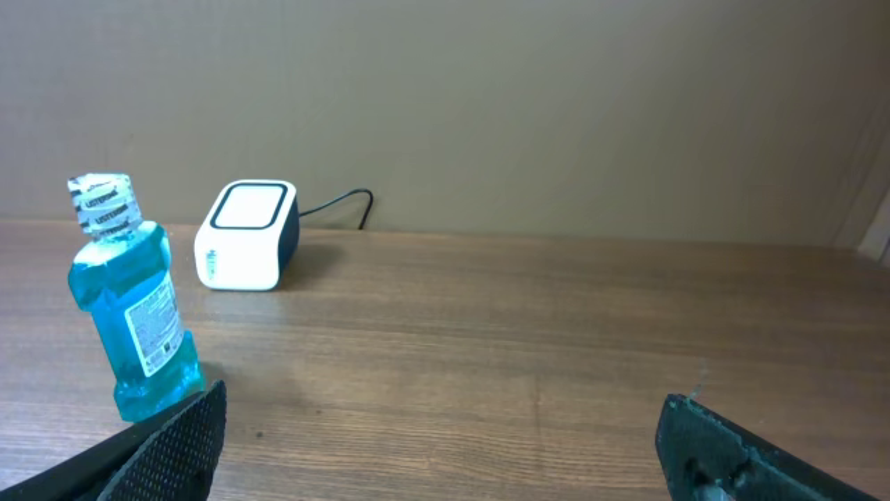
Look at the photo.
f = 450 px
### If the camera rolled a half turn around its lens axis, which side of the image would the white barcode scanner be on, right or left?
right

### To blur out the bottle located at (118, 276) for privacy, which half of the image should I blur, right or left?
left

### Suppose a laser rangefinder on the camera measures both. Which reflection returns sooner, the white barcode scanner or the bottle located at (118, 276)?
the bottle

